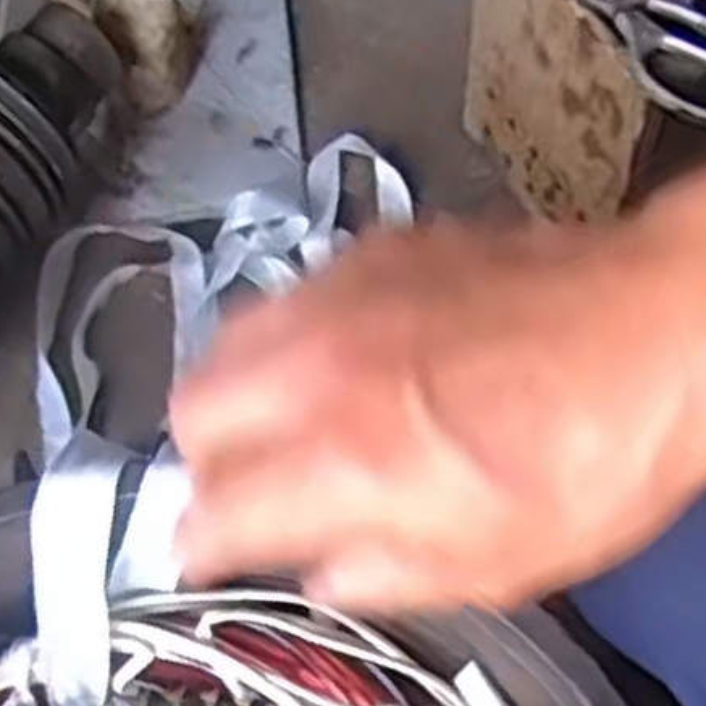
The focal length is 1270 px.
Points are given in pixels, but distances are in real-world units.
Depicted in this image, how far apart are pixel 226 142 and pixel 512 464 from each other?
794 millimetres

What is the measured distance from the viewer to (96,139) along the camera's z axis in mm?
1022

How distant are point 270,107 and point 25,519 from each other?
0.671 m

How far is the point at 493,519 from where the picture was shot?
27.2 cm

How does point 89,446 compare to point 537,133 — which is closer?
point 89,446

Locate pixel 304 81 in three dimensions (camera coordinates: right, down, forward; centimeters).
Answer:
(-4.1, -22.3, 107.0)

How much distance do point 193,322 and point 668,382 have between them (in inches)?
28.12

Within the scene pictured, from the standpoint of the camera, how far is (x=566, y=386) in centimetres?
27.1

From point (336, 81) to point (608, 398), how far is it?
80.6 cm

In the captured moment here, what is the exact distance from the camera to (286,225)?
0.978 metres

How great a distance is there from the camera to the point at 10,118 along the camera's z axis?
84.2 centimetres

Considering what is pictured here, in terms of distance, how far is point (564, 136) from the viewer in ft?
2.853

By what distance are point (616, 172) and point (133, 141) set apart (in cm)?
40.5

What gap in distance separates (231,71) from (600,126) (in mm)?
363

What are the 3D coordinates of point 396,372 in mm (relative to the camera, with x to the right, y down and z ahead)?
(9, 4, 274)

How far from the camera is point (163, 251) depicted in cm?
98.3

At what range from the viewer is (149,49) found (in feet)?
3.217

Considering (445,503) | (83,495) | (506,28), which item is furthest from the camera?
(506,28)

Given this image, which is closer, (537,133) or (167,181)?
(537,133)

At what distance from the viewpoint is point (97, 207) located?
1.004m

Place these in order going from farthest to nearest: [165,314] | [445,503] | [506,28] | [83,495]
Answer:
[165,314]
[506,28]
[83,495]
[445,503]

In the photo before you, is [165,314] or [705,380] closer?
[705,380]

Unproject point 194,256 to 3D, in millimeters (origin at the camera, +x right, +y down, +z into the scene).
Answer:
(-122, -74, 977)
